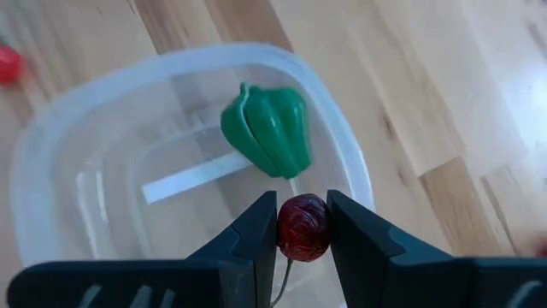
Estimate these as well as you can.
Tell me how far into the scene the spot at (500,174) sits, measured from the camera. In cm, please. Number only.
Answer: 20.1
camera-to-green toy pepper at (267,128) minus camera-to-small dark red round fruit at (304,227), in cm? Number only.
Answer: 5.2
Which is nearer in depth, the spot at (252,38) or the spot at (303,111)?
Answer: spot at (303,111)
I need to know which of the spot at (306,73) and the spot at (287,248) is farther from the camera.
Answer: spot at (306,73)
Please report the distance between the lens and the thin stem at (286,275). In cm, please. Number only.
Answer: 18.0
